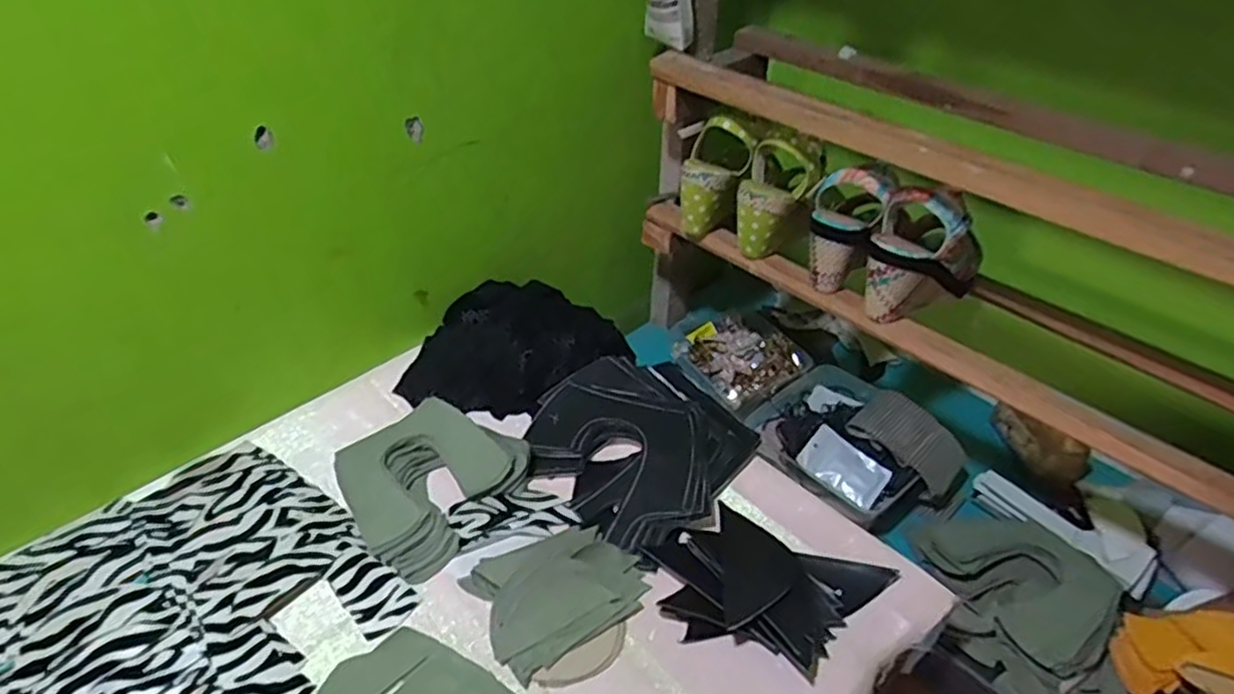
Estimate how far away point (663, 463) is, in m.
0.729
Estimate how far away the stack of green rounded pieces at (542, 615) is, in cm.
61.4
